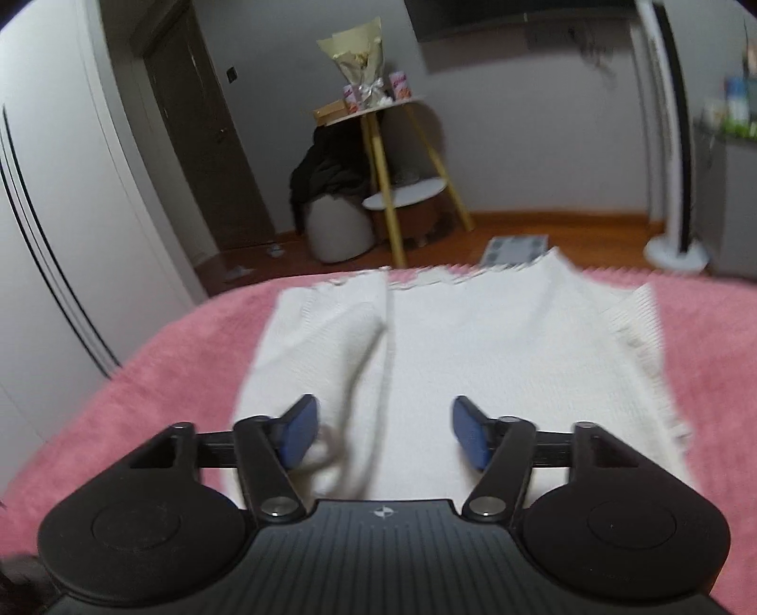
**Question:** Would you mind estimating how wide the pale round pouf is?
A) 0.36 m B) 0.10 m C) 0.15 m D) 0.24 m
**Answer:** A

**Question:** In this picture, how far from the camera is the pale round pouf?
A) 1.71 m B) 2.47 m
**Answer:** A

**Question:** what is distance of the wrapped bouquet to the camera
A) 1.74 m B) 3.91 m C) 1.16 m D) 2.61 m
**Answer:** C

